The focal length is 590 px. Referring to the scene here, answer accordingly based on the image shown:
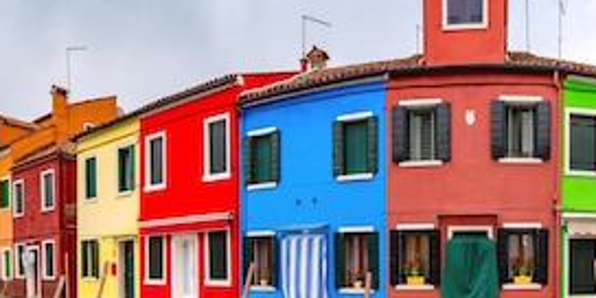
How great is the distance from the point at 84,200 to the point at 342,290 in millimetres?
12636

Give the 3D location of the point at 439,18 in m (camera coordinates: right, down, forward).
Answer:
(3.22, -2.90, 13.50)

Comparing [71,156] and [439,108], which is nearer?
[439,108]

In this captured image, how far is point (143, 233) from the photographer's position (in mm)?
18894

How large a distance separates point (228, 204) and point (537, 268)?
26.4 ft

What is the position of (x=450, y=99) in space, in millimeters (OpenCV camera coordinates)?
(3335, -1062, 12798)

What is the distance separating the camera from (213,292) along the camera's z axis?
1600cm

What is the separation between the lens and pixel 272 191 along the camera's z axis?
49.5 ft

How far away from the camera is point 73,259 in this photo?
23.6 meters

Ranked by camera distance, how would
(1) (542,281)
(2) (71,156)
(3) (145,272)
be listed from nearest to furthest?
(1) (542,281) < (3) (145,272) < (2) (71,156)

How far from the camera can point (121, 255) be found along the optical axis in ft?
66.7

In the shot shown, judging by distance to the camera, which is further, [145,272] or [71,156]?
[71,156]

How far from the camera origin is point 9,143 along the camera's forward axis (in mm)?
28506

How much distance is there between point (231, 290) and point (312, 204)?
3.37 meters

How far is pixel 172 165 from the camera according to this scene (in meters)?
18.1

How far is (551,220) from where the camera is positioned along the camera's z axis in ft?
39.6

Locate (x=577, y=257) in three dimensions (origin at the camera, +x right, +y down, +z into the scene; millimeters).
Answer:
(6078, 2327, 12048)

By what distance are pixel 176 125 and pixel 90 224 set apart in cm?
619

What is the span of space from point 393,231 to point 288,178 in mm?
3267

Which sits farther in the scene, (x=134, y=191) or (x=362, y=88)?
(x=134, y=191)

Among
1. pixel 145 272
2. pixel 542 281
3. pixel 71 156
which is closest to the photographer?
pixel 542 281

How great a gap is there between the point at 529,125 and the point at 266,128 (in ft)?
21.3

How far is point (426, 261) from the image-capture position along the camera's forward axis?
12.4 metres
